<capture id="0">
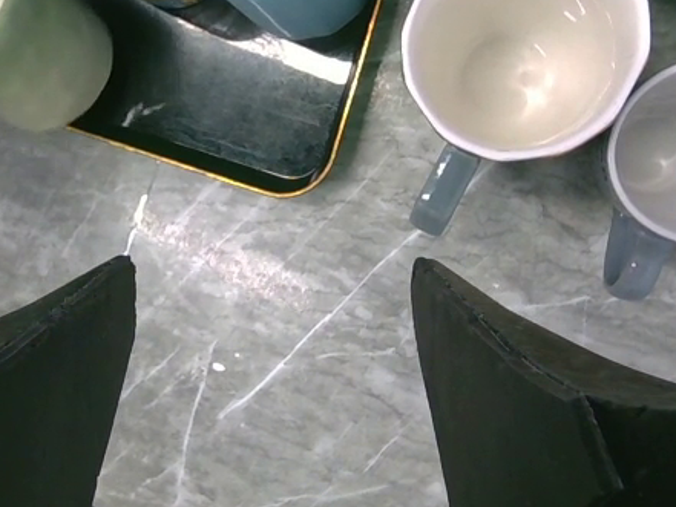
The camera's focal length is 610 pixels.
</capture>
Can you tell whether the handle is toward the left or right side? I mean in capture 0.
Right
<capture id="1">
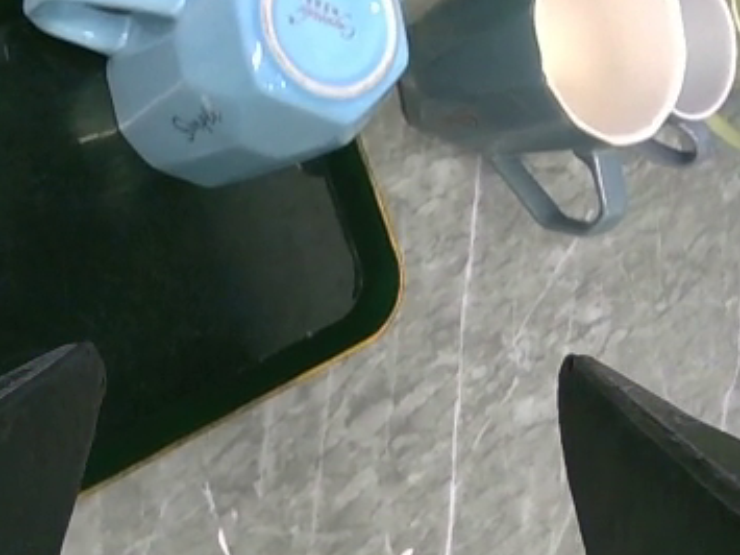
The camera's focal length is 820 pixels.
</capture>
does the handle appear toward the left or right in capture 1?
Left
